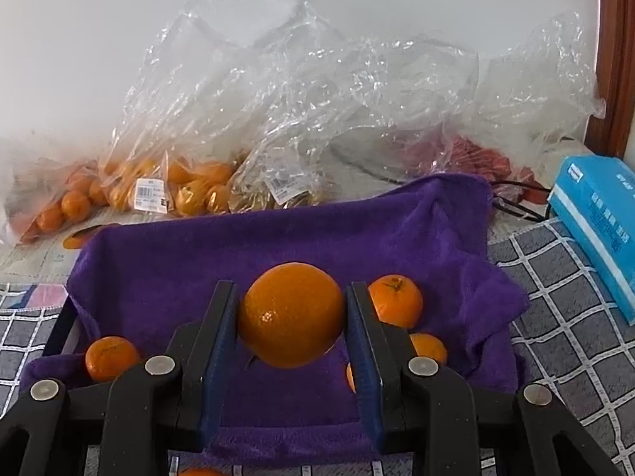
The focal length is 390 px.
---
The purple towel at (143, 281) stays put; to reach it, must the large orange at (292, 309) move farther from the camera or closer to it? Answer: farther
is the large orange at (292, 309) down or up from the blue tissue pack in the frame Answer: down
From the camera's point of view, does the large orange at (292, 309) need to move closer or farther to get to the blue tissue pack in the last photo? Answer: farther
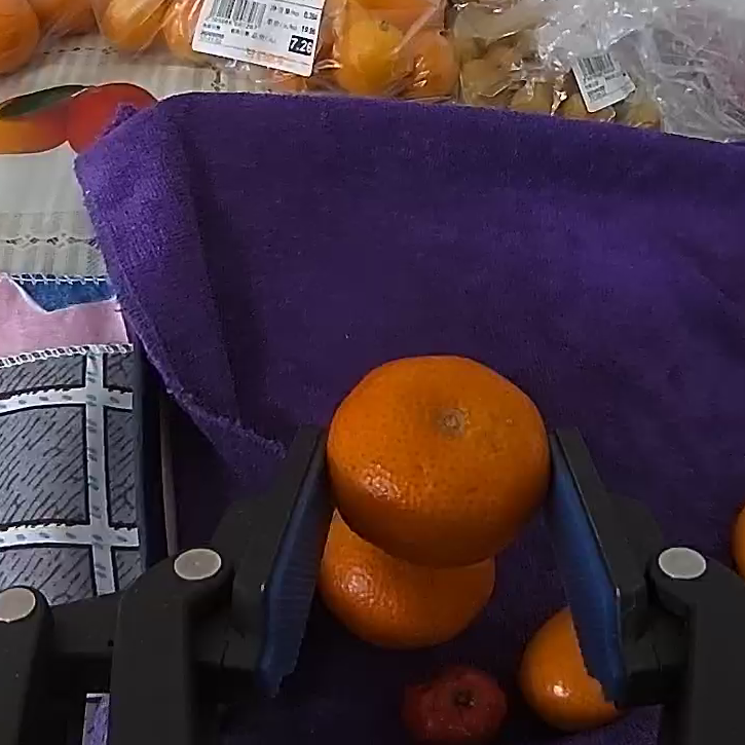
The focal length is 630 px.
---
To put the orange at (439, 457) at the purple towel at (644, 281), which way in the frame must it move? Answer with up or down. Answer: up
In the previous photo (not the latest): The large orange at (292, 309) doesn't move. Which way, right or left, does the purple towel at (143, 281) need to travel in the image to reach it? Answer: right
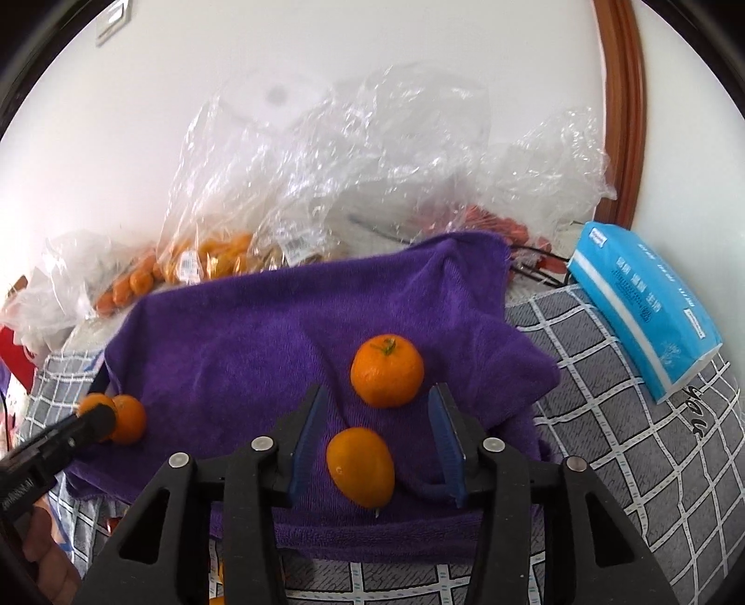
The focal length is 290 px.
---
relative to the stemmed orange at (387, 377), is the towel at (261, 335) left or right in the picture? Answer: left
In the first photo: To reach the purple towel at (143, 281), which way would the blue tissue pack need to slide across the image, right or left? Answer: left
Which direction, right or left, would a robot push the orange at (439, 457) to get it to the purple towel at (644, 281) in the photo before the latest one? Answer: right
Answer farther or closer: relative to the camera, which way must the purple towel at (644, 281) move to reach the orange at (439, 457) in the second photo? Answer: closer
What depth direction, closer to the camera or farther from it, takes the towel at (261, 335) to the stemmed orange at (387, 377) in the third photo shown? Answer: closer
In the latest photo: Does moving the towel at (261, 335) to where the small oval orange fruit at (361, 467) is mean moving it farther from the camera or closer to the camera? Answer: closer
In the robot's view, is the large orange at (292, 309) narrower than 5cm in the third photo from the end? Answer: yes
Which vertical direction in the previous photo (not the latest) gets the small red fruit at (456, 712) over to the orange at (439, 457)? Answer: up
